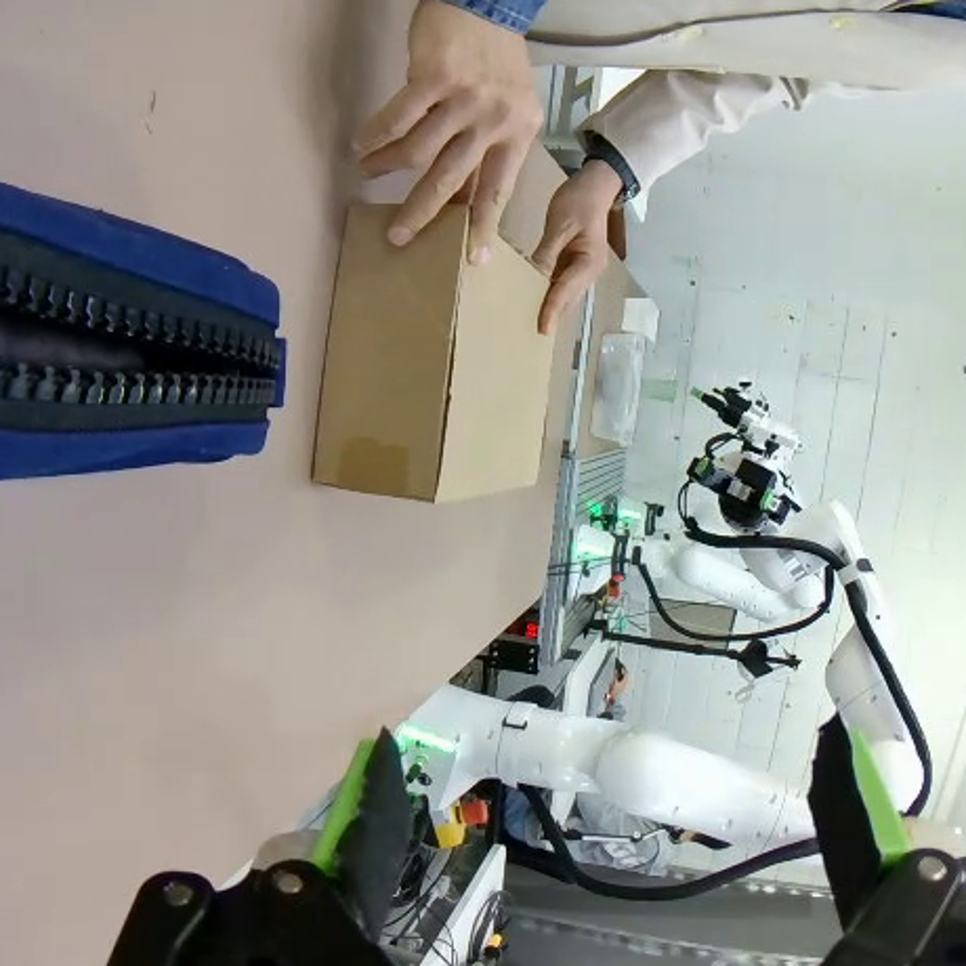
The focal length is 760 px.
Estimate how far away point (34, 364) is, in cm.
15.0
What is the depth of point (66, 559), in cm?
27.2
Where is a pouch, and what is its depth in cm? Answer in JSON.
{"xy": [68, 324], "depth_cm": 15.4}
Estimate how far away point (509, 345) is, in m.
0.537
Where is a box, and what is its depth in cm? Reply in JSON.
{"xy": [437, 358], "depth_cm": 42.7}
